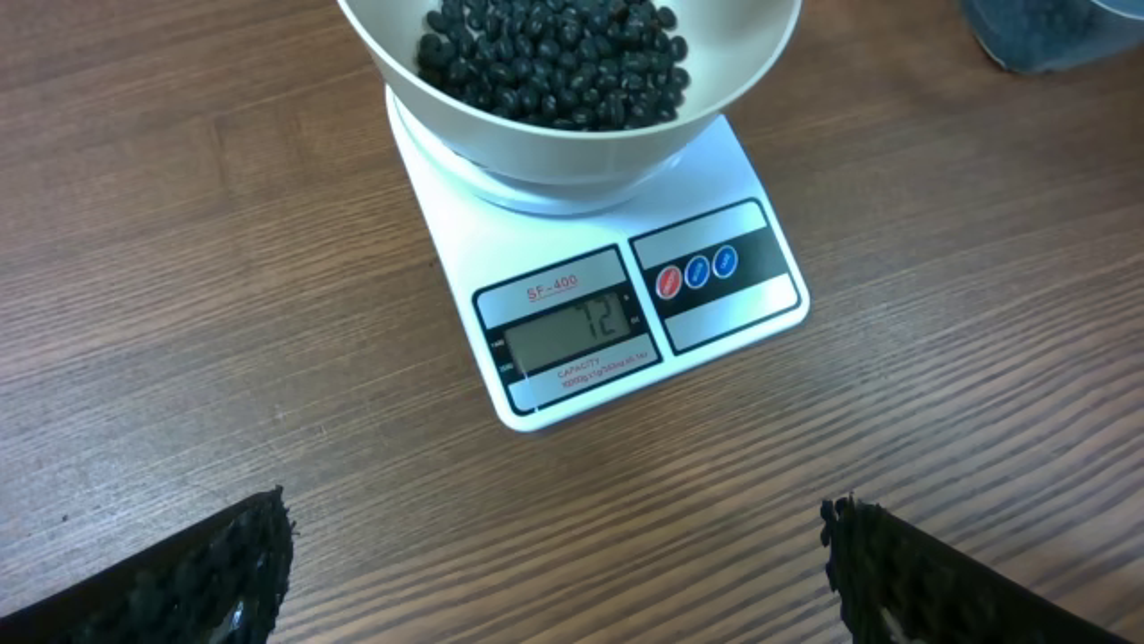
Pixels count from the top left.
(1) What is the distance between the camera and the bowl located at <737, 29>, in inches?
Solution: 9.3 in
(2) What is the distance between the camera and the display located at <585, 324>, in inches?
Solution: 9.7 in
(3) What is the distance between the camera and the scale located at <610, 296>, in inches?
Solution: 9.9 in
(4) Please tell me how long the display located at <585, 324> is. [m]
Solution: 0.051 m
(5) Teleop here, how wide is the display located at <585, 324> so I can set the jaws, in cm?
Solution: 1.9 cm
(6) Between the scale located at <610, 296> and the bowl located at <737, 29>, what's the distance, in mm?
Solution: 121 mm
